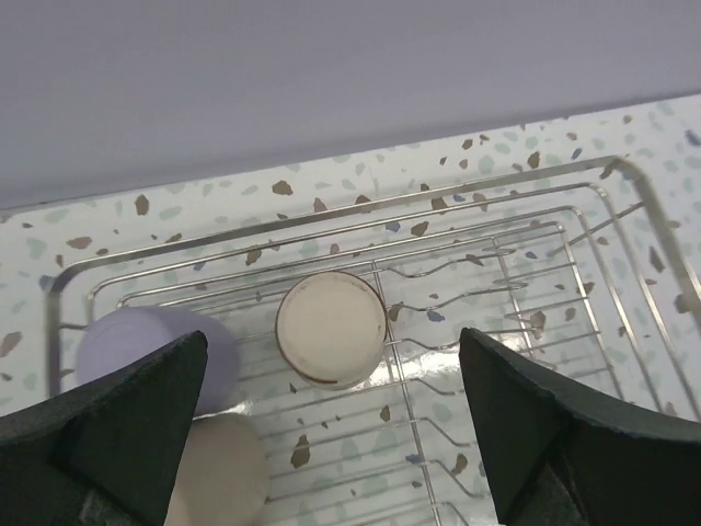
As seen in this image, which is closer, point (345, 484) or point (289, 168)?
point (345, 484)

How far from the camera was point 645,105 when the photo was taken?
0.450 m

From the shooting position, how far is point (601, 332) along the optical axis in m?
0.378

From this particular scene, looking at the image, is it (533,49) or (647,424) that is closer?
(647,424)

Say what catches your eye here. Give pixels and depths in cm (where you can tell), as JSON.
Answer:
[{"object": "tan cup", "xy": [330, 329], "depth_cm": 25.0}, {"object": "lavender cup", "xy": [153, 340]}, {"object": "rack", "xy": [609, 164], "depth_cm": 30.3}]

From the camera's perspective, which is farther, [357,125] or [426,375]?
[357,125]

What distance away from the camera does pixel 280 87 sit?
1.052ft

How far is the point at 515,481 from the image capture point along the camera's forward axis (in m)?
0.100

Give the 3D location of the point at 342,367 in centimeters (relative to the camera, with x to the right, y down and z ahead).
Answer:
(-0.9, 5.8, 24.5)

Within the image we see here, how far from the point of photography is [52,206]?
1.257ft

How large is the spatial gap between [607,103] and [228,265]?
0.414 meters

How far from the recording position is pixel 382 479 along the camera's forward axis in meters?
0.335

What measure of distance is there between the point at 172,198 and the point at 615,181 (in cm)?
42.9

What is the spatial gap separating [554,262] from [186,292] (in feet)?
1.090

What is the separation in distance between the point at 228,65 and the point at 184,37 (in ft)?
0.112

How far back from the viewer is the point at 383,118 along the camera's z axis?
383mm

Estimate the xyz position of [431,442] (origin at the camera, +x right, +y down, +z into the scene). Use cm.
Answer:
(6.0, 14.2, 34.5)

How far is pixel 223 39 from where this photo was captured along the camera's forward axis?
270mm
